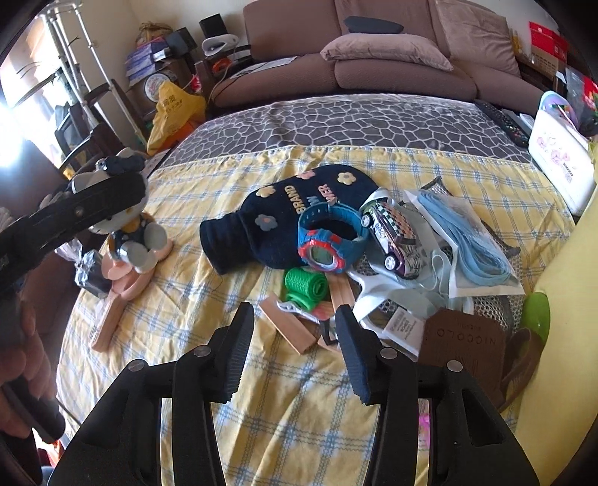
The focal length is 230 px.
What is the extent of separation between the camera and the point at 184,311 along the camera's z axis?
19.3 centimetres

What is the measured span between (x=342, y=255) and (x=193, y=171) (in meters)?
0.316

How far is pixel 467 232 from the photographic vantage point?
0.465ft

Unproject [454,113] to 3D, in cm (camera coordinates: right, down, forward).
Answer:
(31.3, -26.1, 30.8)

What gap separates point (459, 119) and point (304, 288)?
0.424m

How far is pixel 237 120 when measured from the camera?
44.9cm

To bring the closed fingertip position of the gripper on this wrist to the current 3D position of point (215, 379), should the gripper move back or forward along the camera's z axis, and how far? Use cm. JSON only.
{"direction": "back", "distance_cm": 6.7}

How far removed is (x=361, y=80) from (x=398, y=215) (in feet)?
2.797

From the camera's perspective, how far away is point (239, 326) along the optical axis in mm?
88

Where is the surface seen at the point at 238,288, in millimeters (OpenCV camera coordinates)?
(-49, 36, 199)

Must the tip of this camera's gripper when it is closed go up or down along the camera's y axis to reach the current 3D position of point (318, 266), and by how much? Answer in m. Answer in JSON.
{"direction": "up", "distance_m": 0.023}

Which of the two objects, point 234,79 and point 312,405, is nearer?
point 312,405

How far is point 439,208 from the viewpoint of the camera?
0.163m

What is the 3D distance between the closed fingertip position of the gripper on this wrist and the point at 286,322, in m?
0.040

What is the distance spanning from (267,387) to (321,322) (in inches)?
2.47

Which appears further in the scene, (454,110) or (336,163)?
(454,110)

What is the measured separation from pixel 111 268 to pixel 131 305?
0.171 feet

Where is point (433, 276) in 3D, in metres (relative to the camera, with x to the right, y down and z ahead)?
(0.094, 0.019, 0.133)

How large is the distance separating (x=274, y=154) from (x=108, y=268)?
0.896 feet

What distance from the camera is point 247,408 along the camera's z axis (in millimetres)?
134

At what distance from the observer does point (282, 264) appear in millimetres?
185

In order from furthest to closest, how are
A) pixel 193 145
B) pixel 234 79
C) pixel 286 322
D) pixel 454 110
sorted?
1. pixel 234 79
2. pixel 193 145
3. pixel 454 110
4. pixel 286 322

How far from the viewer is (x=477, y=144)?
246 millimetres

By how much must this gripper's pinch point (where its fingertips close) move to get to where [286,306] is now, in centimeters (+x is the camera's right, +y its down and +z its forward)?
(-0.6, 0.6, 3.6)

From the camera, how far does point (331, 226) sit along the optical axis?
188 mm

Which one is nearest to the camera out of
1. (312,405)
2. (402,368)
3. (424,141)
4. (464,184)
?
(402,368)
